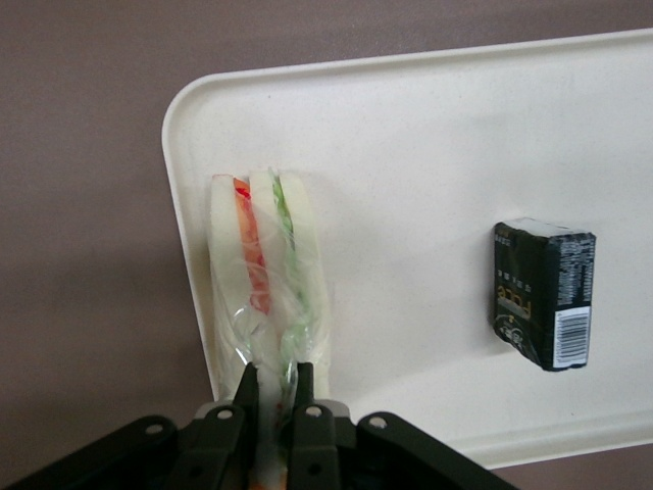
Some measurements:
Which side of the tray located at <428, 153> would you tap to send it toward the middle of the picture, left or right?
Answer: right
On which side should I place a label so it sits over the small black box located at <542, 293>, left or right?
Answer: right
